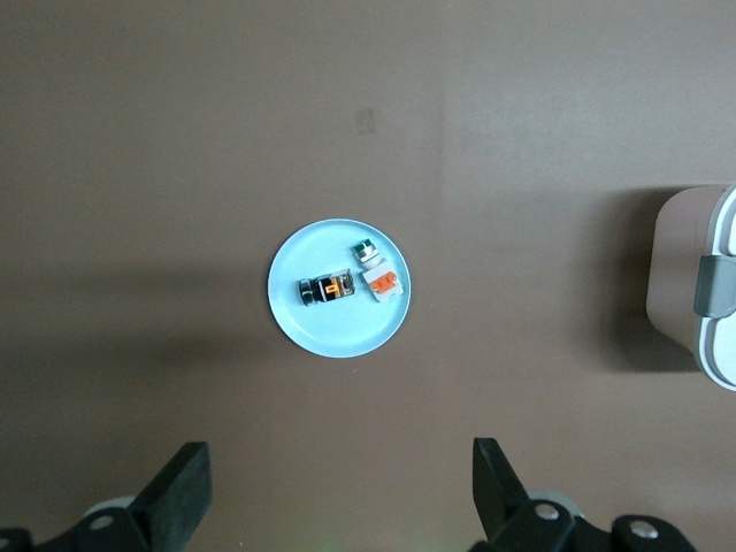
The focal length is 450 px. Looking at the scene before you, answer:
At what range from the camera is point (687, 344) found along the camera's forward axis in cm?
51.7

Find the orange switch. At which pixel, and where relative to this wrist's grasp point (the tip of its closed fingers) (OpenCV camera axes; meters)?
(327,289), offset (-0.046, -0.052, 0.395)

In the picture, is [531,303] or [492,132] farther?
[531,303]

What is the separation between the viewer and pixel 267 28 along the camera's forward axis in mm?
526

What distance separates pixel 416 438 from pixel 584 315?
290mm

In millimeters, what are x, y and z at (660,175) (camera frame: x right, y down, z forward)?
(372, -136, 570)

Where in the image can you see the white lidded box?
(719, 289)

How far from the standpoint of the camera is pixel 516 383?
624 millimetres

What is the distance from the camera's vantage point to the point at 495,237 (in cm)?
58.3

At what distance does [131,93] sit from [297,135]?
20.5cm

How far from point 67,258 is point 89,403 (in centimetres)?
20.4

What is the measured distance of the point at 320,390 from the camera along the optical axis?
620 mm

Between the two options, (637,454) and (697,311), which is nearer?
(697,311)

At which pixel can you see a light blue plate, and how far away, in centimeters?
(334, 340), 60.3 centimeters

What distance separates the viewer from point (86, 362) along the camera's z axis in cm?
60.3

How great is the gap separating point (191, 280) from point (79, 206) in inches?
6.49

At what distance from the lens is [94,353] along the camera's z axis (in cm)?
60.1

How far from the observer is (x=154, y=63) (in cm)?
53.0

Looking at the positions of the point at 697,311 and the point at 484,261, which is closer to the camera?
the point at 697,311

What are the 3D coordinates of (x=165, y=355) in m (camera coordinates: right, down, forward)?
(-0.282, 0.102, 0.604)
